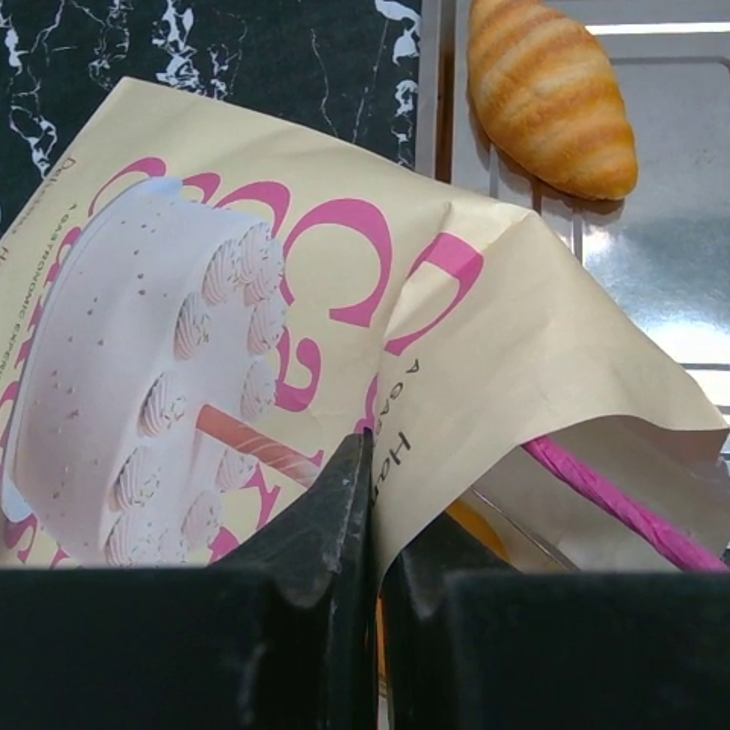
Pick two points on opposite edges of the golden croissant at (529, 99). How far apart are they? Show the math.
True span ≈ 7.6 cm
Edges: (470, 99), (622, 99)
Span in the image = 622 - 470 = 152 px
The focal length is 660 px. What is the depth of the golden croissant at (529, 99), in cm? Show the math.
Depth = focal length · true span / span in the image = 660 · 7.6 / 152 = 33.0 cm
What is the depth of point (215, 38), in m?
0.395
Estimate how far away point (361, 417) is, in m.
0.145
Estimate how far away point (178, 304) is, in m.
0.180
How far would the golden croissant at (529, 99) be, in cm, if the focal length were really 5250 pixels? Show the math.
Depth = focal length · true span / span in the image = 5250 · 7.6 / 152 = 262.5 cm
